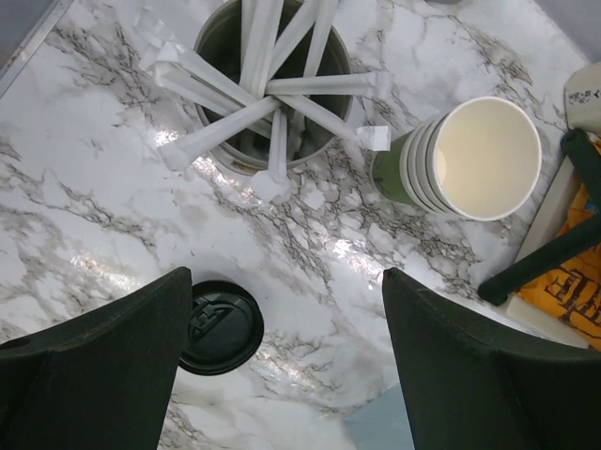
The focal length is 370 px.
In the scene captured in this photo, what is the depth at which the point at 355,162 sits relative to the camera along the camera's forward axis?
0.407m

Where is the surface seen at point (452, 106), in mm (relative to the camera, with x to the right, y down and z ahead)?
(174, -144, 426)

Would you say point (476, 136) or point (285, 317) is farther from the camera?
point (285, 317)

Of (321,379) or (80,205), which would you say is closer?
(80,205)

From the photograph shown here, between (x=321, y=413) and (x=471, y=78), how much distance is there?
431 millimetres

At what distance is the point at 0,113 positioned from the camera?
33.1 centimetres

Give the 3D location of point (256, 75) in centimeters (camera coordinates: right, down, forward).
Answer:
(-3.4, -11.3, 26.9)

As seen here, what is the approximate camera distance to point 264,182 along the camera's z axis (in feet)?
0.617

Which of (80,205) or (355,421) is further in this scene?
(355,421)

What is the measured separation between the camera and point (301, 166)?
1.295ft

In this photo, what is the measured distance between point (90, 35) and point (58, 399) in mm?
379

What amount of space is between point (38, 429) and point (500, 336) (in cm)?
9.2

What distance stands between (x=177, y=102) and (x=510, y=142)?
0.988ft

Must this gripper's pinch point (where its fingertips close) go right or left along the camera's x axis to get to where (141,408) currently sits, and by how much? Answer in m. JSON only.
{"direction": "left", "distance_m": 0.039}

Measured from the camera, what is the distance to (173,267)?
37.6 cm

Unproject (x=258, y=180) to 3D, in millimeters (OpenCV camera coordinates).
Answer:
(-23, -25, 188)

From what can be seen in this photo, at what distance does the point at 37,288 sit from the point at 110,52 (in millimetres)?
236

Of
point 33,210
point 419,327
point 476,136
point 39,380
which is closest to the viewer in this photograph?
point 39,380

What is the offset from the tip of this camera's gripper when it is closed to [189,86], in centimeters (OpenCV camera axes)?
(-5.7, -9.8, 5.3)

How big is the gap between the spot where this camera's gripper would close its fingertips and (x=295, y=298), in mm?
263

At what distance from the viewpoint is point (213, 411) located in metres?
0.398

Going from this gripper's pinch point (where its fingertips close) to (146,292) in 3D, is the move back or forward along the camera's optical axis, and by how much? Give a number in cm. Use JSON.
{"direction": "back", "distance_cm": 3.5}

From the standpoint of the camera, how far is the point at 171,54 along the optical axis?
7.05 inches

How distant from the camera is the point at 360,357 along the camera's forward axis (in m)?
0.429

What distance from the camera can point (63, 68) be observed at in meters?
0.339

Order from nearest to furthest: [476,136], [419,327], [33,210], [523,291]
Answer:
[419,327], [476,136], [33,210], [523,291]

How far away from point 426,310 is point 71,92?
38.0cm
